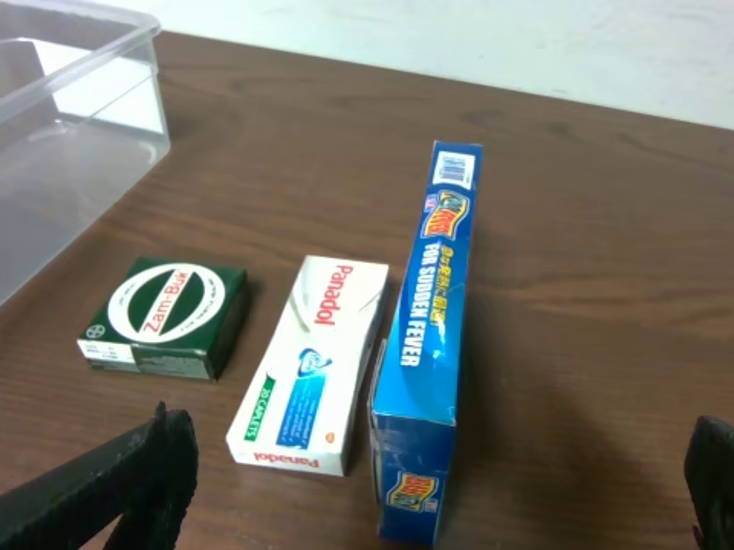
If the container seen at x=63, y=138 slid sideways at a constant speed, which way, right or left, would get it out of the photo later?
Right
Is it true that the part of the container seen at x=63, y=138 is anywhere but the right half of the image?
Yes
